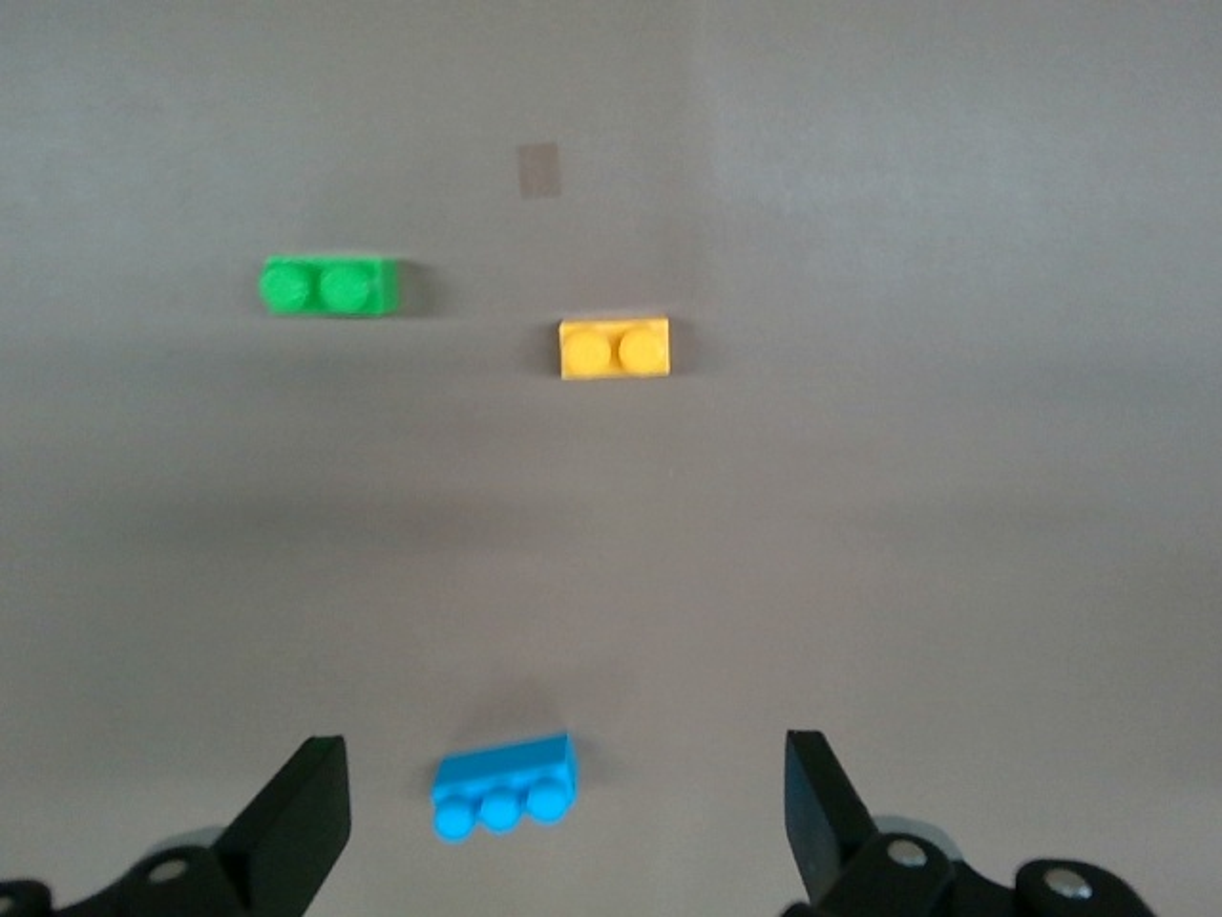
[request] Which of the two, the small yellow plastic two-stud block or the blue brick at 485,788, is further from the camera? Format: JSON
[reply] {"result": "blue brick"}
[request] Between the two, the green brick at 298,285 and the blue brick at 485,788, which is the larger? Format: JSON
[reply] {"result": "blue brick"}
[request] width of the small yellow plastic two-stud block (cm)? Format: JSON
[reply] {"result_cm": 3.4}
[request] What does the green brick at 298,285 measure across (cm)? Format: JSON
[reply] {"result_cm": 3.2}
